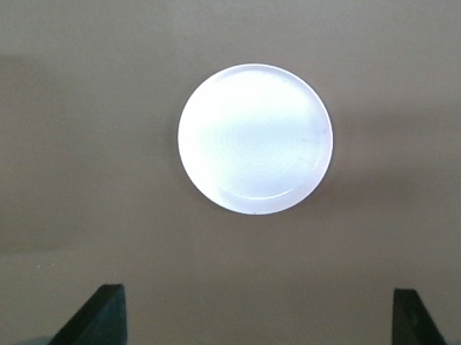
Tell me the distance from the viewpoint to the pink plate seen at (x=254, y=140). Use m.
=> That's 0.560 m.
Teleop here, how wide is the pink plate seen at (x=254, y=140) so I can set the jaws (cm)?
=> My estimate is 18.7 cm.
